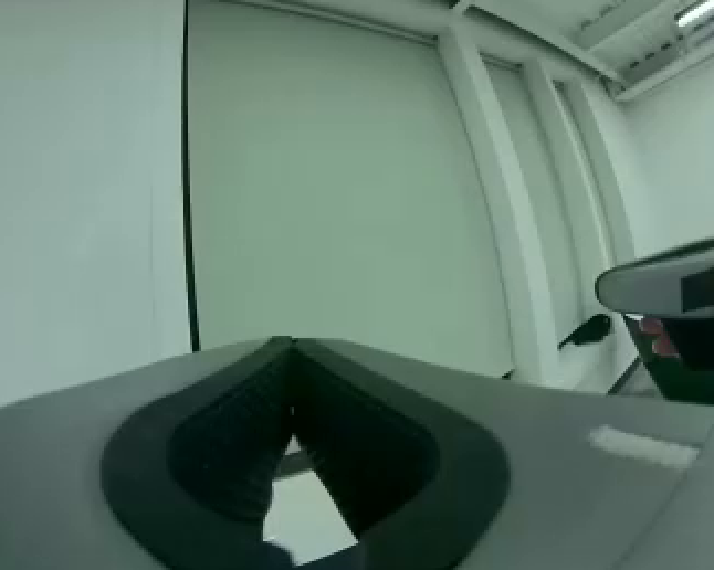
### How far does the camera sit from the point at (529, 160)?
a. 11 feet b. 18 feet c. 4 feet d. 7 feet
d. 7 feet

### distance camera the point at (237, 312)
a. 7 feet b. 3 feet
b. 3 feet

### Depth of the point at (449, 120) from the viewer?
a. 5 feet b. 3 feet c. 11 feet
a. 5 feet

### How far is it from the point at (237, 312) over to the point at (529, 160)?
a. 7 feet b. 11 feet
a. 7 feet

